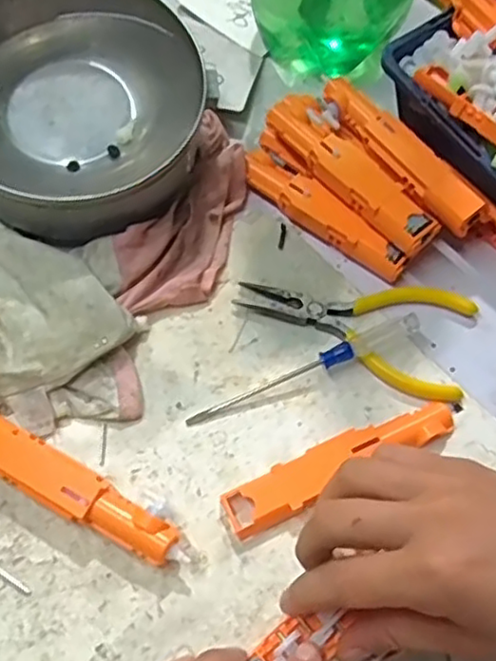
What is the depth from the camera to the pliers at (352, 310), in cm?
36.0
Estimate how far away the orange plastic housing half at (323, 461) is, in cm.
32.4
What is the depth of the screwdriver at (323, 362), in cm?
34.3
